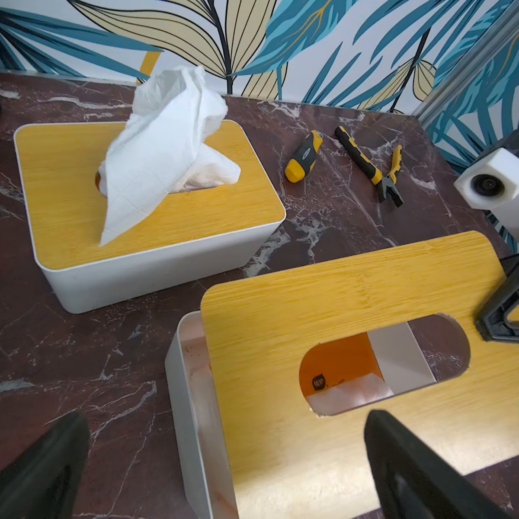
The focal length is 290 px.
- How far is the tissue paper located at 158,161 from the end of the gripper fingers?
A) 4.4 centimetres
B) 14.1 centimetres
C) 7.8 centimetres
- B
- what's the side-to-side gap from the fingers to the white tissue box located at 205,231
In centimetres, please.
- Left: 1.7 centimetres.
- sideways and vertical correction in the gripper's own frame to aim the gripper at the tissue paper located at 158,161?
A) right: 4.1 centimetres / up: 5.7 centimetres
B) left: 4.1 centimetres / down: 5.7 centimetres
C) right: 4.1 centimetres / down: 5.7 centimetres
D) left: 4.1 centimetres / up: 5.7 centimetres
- D
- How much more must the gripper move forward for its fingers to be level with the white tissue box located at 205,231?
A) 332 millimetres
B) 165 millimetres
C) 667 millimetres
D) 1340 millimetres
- B
